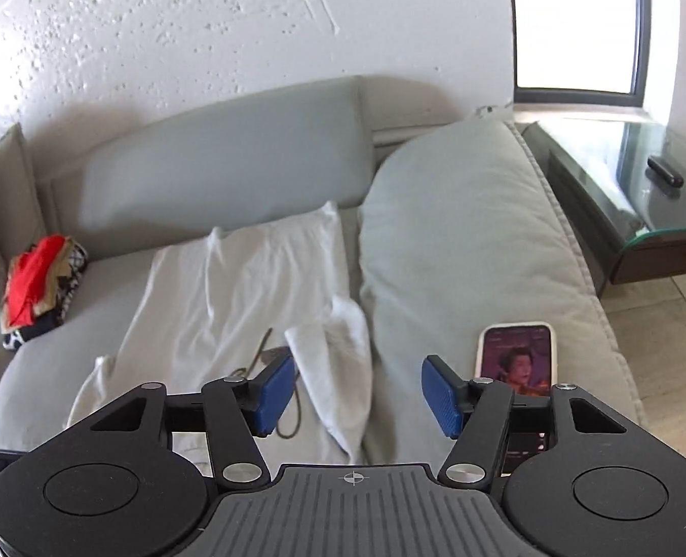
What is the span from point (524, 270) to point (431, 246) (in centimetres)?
13.4

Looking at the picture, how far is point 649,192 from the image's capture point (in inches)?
20.52

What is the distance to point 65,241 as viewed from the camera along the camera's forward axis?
0.75 m

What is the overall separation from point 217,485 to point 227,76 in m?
0.88

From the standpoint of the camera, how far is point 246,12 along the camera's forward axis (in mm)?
638

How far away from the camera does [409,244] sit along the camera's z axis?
530 mm

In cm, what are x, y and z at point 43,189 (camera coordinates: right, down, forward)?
(-87.1, -25.8, 81.7)

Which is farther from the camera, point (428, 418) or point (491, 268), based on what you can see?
point (491, 268)

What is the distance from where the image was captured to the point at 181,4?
2.005 ft

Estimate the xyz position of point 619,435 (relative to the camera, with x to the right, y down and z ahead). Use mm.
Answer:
(58, 33, 58)

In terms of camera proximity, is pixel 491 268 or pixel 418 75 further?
pixel 418 75

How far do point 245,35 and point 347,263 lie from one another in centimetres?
54.9

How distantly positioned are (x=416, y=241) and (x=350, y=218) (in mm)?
206

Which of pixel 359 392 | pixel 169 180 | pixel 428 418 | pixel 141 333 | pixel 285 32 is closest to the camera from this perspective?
pixel 428 418

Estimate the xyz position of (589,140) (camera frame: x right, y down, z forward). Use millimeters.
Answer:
(563, -322, 691)

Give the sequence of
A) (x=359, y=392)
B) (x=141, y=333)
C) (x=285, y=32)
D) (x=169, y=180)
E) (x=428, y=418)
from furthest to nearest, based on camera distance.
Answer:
(x=169, y=180)
(x=285, y=32)
(x=141, y=333)
(x=359, y=392)
(x=428, y=418)

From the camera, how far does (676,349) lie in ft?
1.97

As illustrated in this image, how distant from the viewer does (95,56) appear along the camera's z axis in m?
0.67

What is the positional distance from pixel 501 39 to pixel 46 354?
117.4cm

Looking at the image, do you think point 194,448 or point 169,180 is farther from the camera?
point 169,180

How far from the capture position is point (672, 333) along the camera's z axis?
24.92 inches

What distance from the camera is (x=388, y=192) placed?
652 millimetres

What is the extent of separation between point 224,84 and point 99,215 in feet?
1.51
